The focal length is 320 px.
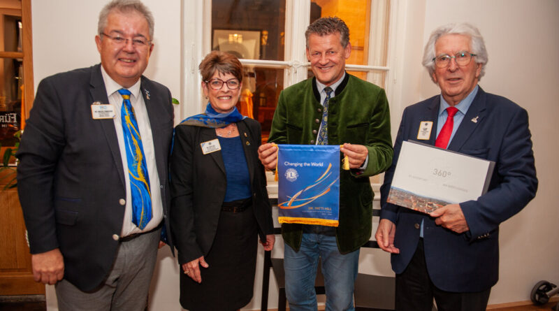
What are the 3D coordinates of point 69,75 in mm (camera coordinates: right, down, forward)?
(-940, -357, 1432)

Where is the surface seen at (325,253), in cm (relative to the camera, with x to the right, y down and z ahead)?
(26, 54, 177)

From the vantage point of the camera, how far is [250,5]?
2.86m

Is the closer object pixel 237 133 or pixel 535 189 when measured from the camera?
pixel 535 189

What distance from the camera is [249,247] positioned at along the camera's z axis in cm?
185

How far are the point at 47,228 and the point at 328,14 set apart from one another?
2717 mm

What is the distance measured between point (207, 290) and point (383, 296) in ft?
3.94

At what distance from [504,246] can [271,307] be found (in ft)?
7.53

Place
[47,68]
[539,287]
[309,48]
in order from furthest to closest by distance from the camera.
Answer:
[539,287] → [47,68] → [309,48]

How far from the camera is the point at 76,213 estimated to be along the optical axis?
1.39 meters

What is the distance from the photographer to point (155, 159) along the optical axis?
1.60 meters

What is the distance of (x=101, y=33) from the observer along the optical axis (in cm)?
147

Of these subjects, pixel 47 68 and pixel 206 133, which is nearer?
pixel 206 133

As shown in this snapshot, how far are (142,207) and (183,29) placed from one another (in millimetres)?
1678

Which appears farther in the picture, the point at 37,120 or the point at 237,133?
the point at 237,133

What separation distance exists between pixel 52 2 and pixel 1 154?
166 cm

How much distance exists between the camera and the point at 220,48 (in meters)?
2.81

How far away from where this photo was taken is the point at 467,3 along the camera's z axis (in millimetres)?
2717

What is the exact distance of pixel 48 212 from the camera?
1.36 metres

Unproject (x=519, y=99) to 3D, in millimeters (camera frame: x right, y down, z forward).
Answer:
(2205, -513, 2938)

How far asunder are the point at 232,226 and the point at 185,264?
31cm

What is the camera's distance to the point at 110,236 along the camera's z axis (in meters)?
1.42

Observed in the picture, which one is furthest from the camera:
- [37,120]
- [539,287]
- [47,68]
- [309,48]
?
[539,287]
